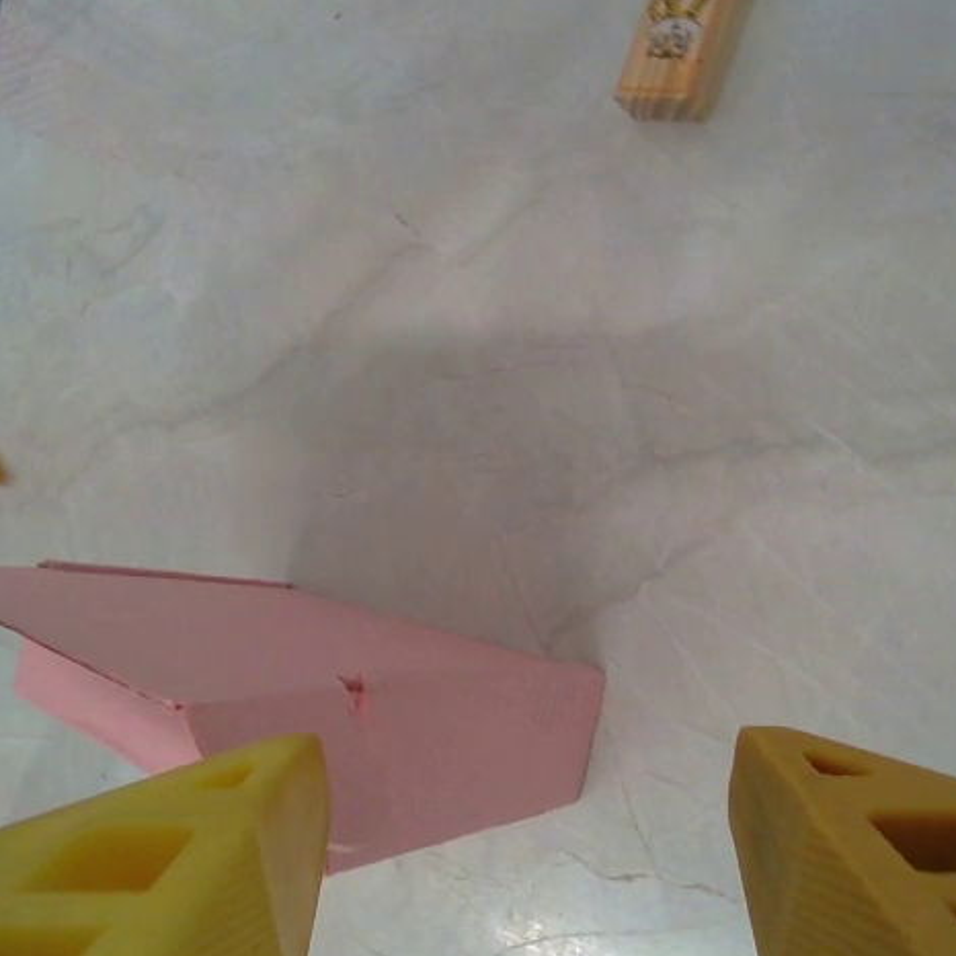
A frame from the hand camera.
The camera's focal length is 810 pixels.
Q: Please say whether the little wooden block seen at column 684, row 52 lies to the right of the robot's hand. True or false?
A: true
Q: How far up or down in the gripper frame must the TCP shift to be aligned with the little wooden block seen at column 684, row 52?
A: 8.0 cm up
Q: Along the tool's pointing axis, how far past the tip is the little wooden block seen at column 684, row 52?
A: 21.3 cm
